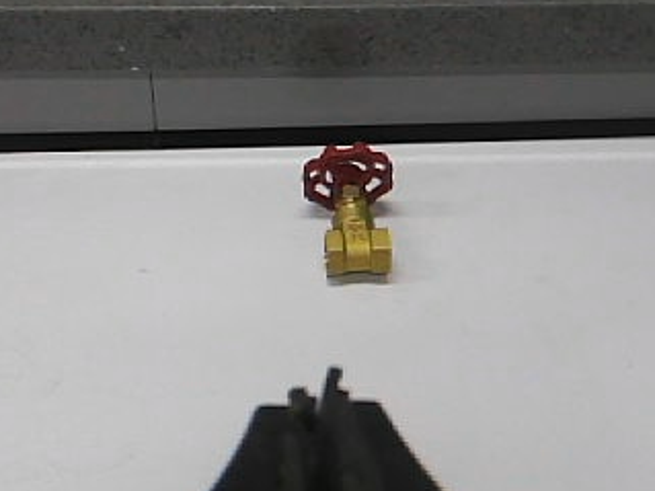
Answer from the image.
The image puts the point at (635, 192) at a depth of 0.600 metres.
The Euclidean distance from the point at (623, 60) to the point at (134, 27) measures 0.285 metres.
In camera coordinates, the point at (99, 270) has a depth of 0.539 metres.
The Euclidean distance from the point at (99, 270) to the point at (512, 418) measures 0.230 metres.
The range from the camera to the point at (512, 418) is 0.462 metres.
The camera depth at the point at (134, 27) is 0.570 metres.
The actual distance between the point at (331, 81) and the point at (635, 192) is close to 0.192 metres.
